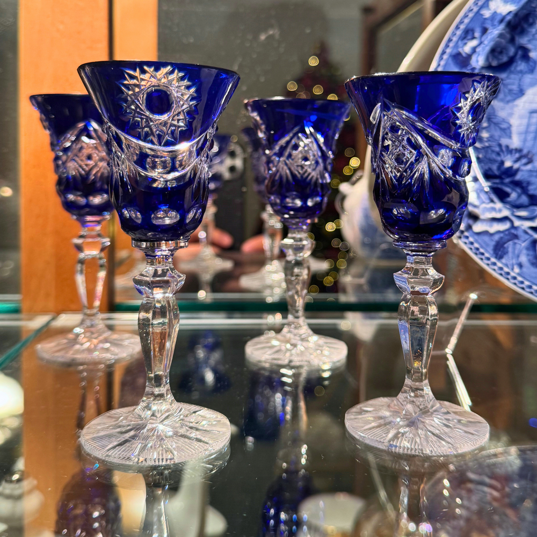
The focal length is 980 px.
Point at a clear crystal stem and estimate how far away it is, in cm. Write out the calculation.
Location: (158, 323)
Edge pixels: (157, 418), (160, 242)
Size in pixels = √((160 − 157)² + (418 − 242)²) = 176 px
Physical size ≈ 7.0 cm
Distance from the camera = focal length × physical size / size in pixels = 980 × 7.0 / 176 = 39.0 cm
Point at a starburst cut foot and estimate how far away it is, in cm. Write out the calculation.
Location: (155, 436)
Edge pixels: (80, 442), (230, 431)
Size in pixels = √((230 − 80)² + (442 − 431)²) = 150 px
Physical size ≈ 5.9 cm
Distance from the camera = focal length × physical size / size in pixels = 980 × 5.9 / 150 = 38.5 cm
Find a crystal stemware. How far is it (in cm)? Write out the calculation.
Location: (159, 229)
Edge pixels: (155, 467), (159, 64)
Size in pixels = √((159 − 155)² + (467 − 64)²) = 403 px
Physical size ≈ 15.4 cm
Distance from the camera = focal length × physical size / size in pixels = 980 × 15.4 / 403 = 37.4 cm
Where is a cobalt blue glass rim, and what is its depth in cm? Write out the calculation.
Location: (152, 63)
Edge pixels: (78, 66), (238, 74)
Size in pixels = √((238 − 78)² + (74 − 66)²) = 160 px
Physical size ≈ 5.8 cm
Distance from the camera = focal length × physical size / size in pixels = 980 × 5.8 / 160 = 35.5 cm
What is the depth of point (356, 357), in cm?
50.4
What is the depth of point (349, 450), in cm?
38.6
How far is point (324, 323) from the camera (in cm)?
56.9
